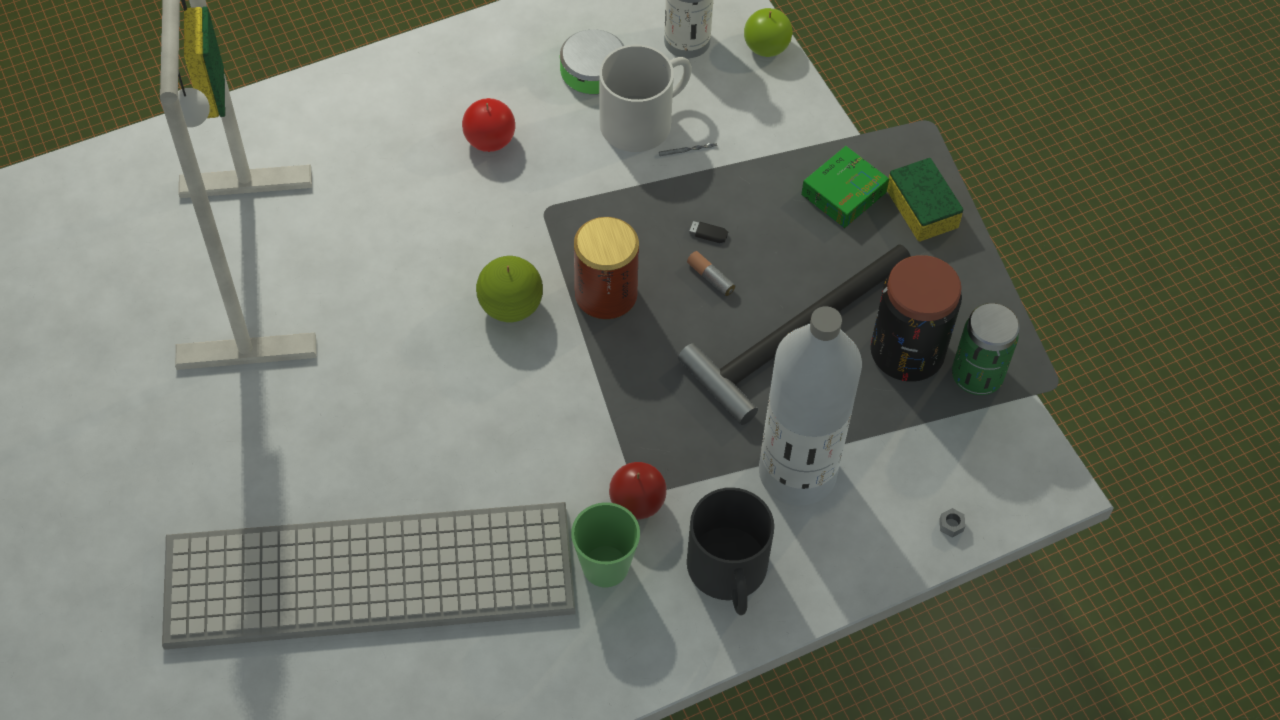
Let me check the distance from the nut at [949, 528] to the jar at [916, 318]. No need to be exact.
0.2 m.
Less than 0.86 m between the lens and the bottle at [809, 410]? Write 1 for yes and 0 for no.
0
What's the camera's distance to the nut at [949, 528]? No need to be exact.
2.0 m.
